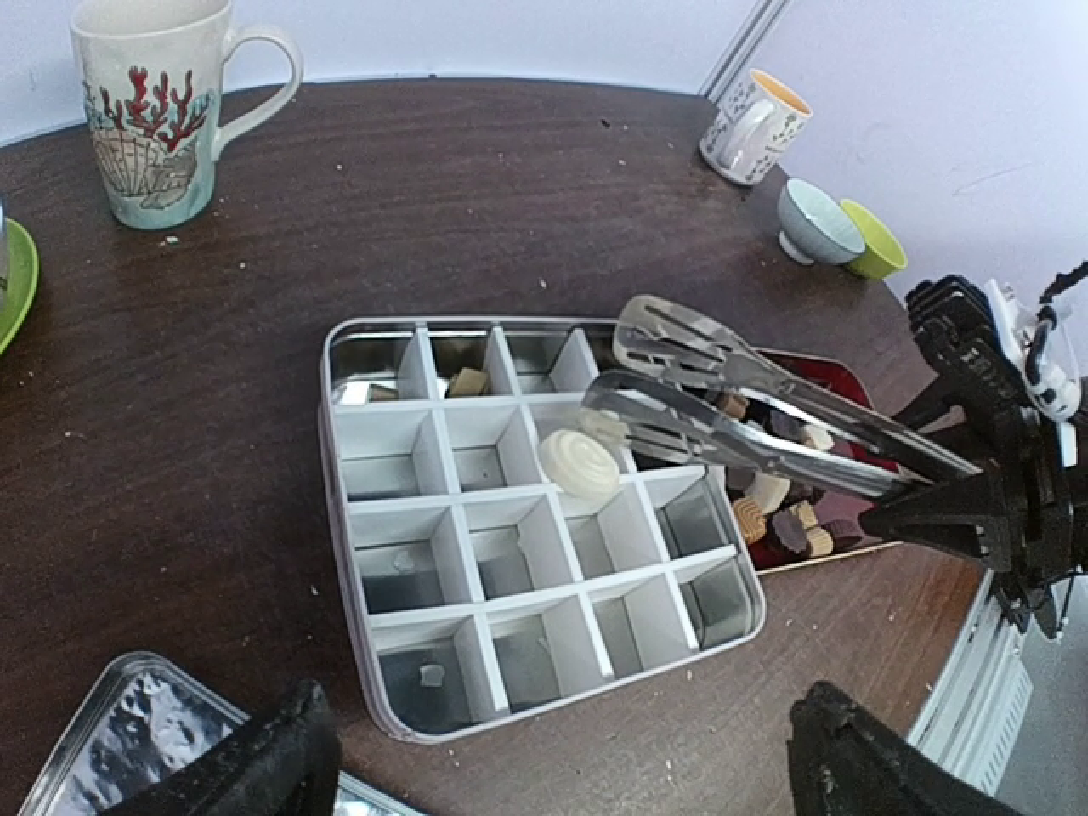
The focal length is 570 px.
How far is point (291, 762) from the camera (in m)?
0.075
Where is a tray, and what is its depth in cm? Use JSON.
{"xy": [507, 599], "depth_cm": 21.6}
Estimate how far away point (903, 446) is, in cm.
21.7
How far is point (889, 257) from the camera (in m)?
0.606
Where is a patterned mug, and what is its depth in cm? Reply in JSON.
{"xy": [760, 118], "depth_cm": 52.2}
